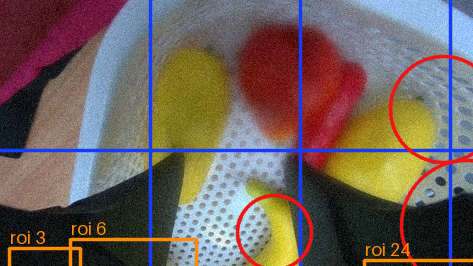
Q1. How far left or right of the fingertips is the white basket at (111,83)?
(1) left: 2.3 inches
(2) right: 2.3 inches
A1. 1

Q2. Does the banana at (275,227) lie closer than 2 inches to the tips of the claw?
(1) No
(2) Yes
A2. 1

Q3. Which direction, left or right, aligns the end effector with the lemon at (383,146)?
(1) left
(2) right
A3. 2

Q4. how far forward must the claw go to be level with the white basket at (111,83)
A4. 0.4 inches

